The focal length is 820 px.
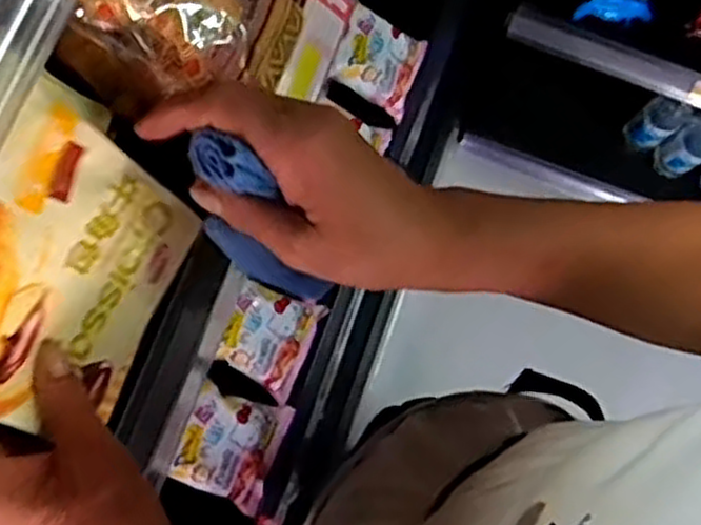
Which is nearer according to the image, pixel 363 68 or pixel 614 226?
pixel 614 226

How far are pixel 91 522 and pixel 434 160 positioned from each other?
134.0 centimetres

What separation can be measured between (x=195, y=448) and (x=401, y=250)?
0.652 meters

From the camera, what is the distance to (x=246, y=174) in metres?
0.371

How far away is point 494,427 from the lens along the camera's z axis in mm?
534

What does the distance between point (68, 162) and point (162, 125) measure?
4.6 cm

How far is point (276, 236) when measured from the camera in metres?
0.378

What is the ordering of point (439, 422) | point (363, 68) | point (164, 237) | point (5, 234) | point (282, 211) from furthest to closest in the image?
point (363, 68) > point (439, 422) > point (164, 237) > point (282, 211) > point (5, 234)

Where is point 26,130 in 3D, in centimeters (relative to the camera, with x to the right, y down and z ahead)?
(-14.4, -5.9, 35.1)

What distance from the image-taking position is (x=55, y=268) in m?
0.376

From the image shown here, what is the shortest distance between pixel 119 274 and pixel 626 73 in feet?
3.418

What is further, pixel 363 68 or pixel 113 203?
pixel 363 68

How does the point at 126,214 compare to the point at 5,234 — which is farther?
the point at 126,214

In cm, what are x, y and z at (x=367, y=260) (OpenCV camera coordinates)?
(0.7, -0.2, 38.2)

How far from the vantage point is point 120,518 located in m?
0.361

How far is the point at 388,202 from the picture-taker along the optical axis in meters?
0.376

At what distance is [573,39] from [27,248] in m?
1.063

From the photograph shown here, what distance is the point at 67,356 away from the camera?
39.8 centimetres

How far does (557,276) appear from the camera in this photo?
410 mm

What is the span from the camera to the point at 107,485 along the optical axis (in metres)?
0.366

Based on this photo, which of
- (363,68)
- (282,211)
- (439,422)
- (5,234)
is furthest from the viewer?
(363,68)

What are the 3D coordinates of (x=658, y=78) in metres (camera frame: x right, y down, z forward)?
(0.464, -0.283, 1.249)

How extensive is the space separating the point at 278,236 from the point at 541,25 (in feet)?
3.206
